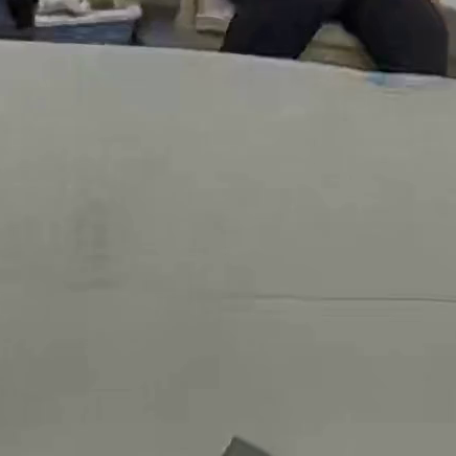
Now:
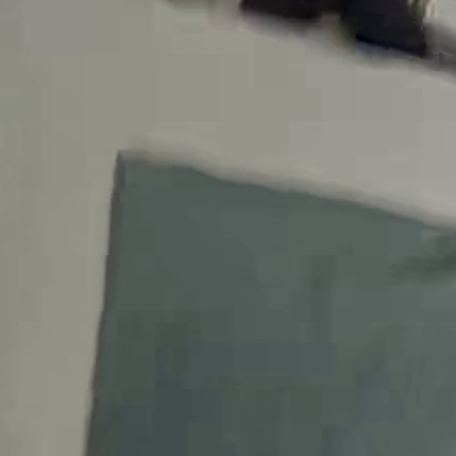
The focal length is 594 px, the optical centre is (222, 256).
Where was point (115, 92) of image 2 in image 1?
[63, 207]
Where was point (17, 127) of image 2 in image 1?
out of view
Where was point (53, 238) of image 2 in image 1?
out of view
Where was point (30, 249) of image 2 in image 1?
out of view
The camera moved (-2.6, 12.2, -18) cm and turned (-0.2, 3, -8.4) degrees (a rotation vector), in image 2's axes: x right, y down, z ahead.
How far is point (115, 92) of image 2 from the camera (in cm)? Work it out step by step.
Match in image 1: (63, 207)
Lens distortion: too large to triangulate
Depth by eye ≈ 64.3 cm
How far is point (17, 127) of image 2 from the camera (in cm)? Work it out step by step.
Match in image 1: out of view, so can't triangulate
Depth by eye ≈ 53.3 cm
